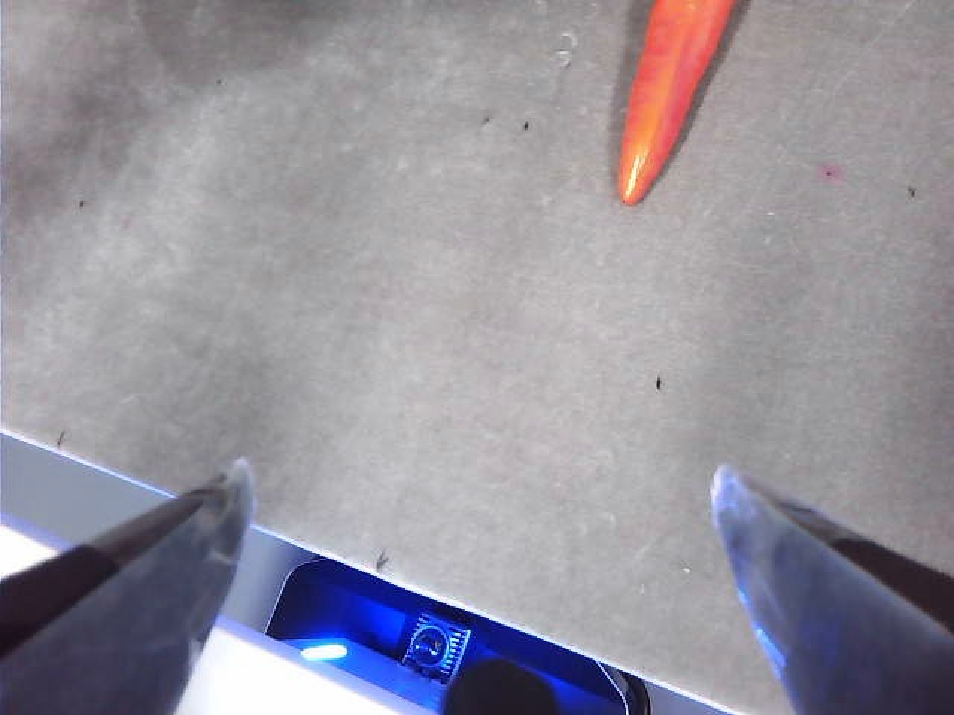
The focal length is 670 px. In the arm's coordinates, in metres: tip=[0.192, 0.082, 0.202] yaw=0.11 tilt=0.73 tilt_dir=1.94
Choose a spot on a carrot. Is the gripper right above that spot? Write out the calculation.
Carrot: at (683, 33)
Spot straight below the gripper: (578, 545)
Gap right in the picture ≈ 0.063 m
Gap up in the picture ≈ 0.244 m
Picture right, in the arm's axes = (cos(yaw), sin(yaw)) = (cos(0.11), sin(0.11)) = (0.994, 0.110)
Picture up, in the arm's axes = (-sin(yaw), cos(yaw)) = (-0.110, 0.994)
Move = gap right × picture right + gap up × picture up = 0.063 × (0.994, 0.110) + 0.244 × (-0.110, 0.994) = (0.036, 0.249) m
Target = tip + move = (0.192, 0.082) + (0.036, 0.249) = (0.228, 0.331) m
Length of the move = √(0.036² + 0.249²) = 0.252 m
Lined up (within 0.02 m)? 0.252 ≥ 0.02, so no
